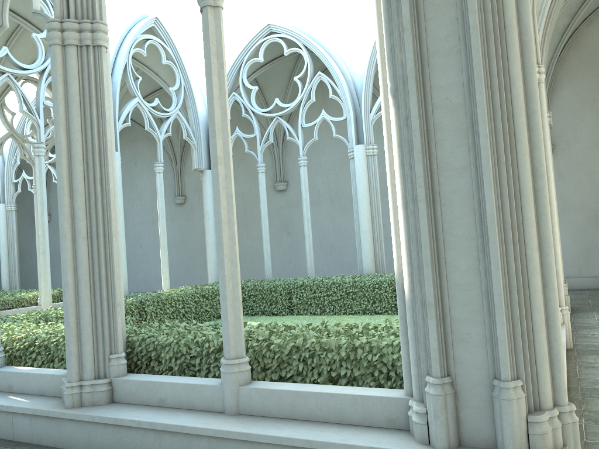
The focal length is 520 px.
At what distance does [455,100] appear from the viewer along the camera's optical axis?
3.34 m

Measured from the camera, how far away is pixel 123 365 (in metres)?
4.97

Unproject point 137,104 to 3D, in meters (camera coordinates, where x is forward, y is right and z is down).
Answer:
(12.36, -3.87, -2.85)

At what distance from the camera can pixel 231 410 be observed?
4.27 metres

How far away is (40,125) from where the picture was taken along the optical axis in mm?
9936

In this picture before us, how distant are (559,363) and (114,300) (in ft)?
12.6

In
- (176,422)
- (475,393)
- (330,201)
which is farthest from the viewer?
(330,201)

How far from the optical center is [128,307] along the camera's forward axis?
10195 mm

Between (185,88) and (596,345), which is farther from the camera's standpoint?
(185,88)

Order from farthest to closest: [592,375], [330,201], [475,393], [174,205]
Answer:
[174,205], [330,201], [592,375], [475,393]

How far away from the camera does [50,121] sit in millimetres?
15658

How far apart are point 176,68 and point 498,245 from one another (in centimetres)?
1226

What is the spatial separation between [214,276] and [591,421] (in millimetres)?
11109

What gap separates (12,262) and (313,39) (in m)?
13.5

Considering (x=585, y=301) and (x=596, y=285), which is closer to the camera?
(x=585, y=301)

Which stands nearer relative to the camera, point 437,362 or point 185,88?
point 437,362

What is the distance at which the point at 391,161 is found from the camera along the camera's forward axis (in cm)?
374

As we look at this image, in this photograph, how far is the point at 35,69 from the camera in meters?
9.92

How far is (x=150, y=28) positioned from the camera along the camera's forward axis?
44.2 feet

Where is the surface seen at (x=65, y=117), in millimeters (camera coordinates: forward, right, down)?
(5011, -2263, -1031)

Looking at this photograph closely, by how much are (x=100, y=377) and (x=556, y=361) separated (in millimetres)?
3951

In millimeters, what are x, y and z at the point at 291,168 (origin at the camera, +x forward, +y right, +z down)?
(18436, -281, -2006)

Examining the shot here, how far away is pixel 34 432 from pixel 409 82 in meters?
4.66
